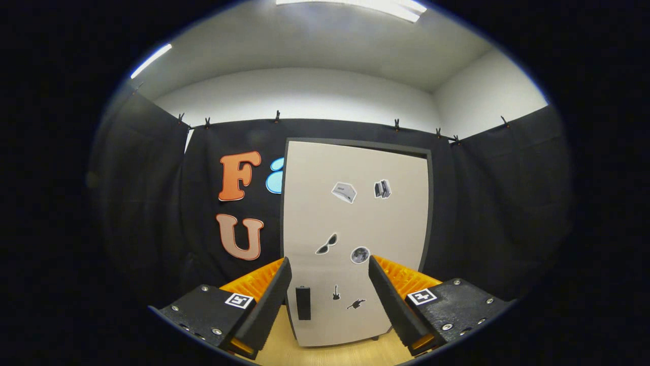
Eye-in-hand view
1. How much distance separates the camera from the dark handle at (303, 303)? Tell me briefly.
The camera sees the dark handle at (303, 303) at a depth of 30 centimetres.
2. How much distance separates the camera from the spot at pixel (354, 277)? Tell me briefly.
The camera sees the spot at pixel (354, 277) at a depth of 32 centimetres.
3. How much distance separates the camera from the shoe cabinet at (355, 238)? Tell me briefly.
The camera sees the shoe cabinet at (355, 238) at a depth of 33 centimetres.
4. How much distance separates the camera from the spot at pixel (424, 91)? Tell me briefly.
The camera sees the spot at pixel (424, 91) at a depth of 160 centimetres.
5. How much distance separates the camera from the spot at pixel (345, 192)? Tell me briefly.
The camera sees the spot at pixel (345, 192) at a depth of 34 centimetres.
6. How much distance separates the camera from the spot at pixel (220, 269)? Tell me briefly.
The camera sees the spot at pixel (220, 269) at a depth of 72 centimetres.
